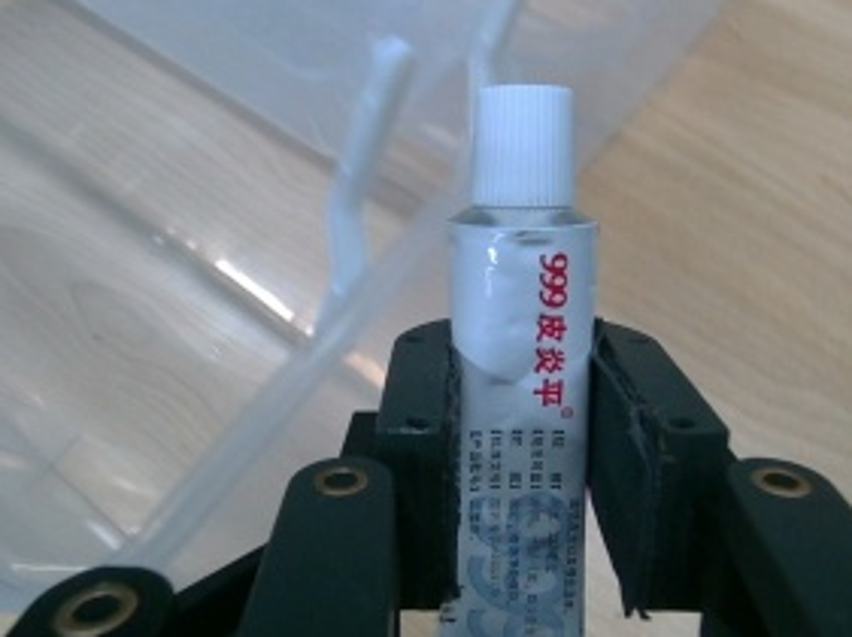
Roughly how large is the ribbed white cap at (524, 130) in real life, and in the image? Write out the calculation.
Actual span ≈ 1.6 cm
Edges: (524, 86), (524, 204)
Span in pixels = 204 - 86 = 118 px
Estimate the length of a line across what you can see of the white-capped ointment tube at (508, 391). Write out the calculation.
Actual span ≈ 1.7 cm
Edges: (462, 390), (586, 394)
Span in pixels = sqrt((586 - 462)^2 + (394 - 390)^2) = 124 px
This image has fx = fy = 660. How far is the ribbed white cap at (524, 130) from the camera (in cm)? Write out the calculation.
Distance = focal length * actual span / span in pixels = 660 * 1.6 / 118 = 8.9 cm
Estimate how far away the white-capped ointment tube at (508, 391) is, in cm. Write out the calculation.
Distance = focal length * actual span / span in pixels = 660 * 1.7 / 124 = 9.0 cm
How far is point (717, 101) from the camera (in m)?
0.306
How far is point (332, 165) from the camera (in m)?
0.295
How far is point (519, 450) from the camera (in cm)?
9.0
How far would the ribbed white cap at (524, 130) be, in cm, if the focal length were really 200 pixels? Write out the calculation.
Distance = focal length * actual span / span in pixels = 200 * 1.6 / 118 = 2.7 cm
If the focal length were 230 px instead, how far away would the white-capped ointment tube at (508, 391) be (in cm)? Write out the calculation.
Distance = focal length * actual span / span in pixels = 230 * 1.7 / 124 = 3.2 cm
